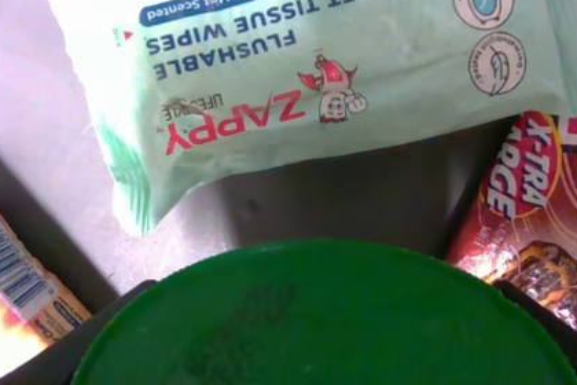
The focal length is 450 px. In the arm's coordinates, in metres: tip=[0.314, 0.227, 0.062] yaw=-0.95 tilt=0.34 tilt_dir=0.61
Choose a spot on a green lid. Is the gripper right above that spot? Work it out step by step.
Green lid: pixel (329, 319)
Where the gripper would land: (311, 244)
Error right in the picture ≈ 0.003 m
Error up in the picture ≈ 0.013 m (as if seen from straight overhead; perspective puts the point's pixel below the landing spot)
Picture right, in the arm's axes = (cos(yaw), sin(yaw)) = (cos(-0.95), sin(-0.95)) = (0.582, -0.813)
Picture up, in the arm's axes = (-sin(yaw), cos(yaw)) = (0.813, 0.582)
Move = error right × picture right + error up × picture up = 0.003 × (0.582, -0.813) + 0.013 × (0.813, 0.582) = (0.012, 0.005) m
New position = tip + move = (0.314, 0.227) + (0.012, 0.005) = (0.326, 0.232) m
Distance to move = √(0.012² + 0.005²) = 0.013 m
Lined up (within 0.02 m)? 0.013 < 0.02, so yes
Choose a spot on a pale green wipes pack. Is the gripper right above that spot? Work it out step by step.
Pale green wipes pack: pixel (294, 32)
Where the gripper would land: (311, 244)
Error right in the picture ≈ -0.004 m
Error up in the picture ≈ 0.060 m
Picture right, in the arm's axes = (cos(yaw), sin(yaw)) = (cos(-0.95), sin(-0.95)) = (0.582, -0.813)
Picture up, in the arm's axes = (-sin(yaw), cos(yaw)) = (0.813, 0.582)
Move = error right × picture right + error up × picture up = -0.004 × (0.582, -0.813) + 0.060 × (0.813, 0.582) = (0.046, 0.038) m
New position = tip + move = (0.314, 0.227) + (0.046, 0.038) = (0.360, 0.265) m
Distance to move = √(0.046² + 0.038²) = 0.060 m
Lined up (within 0.02 m)? 0.060 ≥ 0.02, so no
